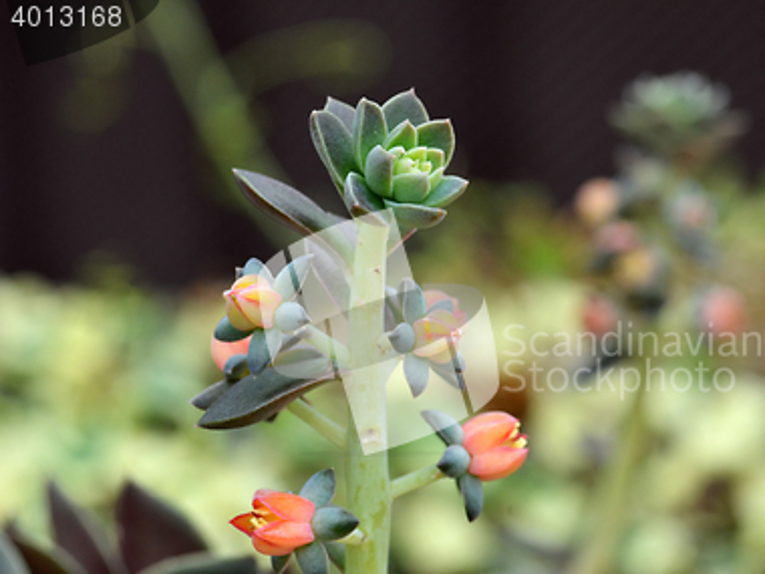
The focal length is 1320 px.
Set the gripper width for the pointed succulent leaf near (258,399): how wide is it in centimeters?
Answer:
0.7 centimeters.
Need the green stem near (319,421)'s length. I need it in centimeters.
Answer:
1.1 centimeters.
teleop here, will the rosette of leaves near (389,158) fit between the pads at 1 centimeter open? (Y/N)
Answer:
N.
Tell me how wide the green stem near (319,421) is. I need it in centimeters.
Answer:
0.3 centimeters.
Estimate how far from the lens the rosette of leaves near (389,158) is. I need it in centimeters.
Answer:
20.6 centimeters.
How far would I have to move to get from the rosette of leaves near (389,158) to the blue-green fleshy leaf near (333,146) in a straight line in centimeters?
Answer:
1.4 centimeters.
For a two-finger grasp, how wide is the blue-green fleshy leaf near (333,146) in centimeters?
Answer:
0.6 centimeters.
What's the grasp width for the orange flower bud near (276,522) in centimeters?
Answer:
1.0 centimeters.
